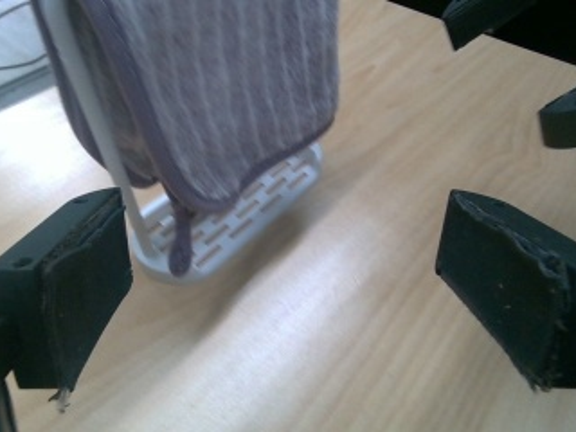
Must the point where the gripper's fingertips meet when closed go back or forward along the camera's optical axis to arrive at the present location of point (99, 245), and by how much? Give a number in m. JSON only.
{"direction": "back", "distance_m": 0.029}

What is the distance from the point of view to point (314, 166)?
12.57 inches

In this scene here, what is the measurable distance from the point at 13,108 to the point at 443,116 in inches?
16.11

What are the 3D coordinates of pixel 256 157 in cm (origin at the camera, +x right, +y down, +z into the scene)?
(-1.7, -3.1, 20.4)

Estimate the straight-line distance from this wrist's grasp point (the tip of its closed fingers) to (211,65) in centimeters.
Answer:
8.6

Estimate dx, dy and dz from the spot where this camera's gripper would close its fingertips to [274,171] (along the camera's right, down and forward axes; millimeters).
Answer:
(-8, -31, 209)

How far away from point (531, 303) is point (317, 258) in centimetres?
20.0

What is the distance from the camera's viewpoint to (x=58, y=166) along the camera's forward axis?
0.31 metres

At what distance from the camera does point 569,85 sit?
0.43 metres

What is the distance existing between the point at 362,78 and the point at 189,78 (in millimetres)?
293

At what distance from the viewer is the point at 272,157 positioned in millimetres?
213

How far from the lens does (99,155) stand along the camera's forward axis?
0.615 ft

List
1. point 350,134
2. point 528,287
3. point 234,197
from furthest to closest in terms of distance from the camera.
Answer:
1. point 350,134
2. point 234,197
3. point 528,287

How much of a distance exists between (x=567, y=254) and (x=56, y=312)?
0.291 ft

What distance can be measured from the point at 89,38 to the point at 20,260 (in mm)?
108

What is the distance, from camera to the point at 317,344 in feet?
0.77

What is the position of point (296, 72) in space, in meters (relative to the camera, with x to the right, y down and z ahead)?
(0.004, -0.073, 0.201)

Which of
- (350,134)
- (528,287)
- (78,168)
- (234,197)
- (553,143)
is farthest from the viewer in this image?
(350,134)

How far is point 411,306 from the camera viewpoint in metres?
0.25

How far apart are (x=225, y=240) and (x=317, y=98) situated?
0.12m

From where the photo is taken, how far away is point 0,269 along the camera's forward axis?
0.06m

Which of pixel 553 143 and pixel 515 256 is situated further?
pixel 553 143

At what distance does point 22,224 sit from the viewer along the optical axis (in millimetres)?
272

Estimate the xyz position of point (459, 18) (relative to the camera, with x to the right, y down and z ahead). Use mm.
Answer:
(88, -101, 206)

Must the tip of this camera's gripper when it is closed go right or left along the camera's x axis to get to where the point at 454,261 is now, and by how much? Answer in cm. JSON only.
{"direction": "right", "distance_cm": 4.2}

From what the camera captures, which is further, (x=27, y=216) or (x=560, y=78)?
(x=560, y=78)
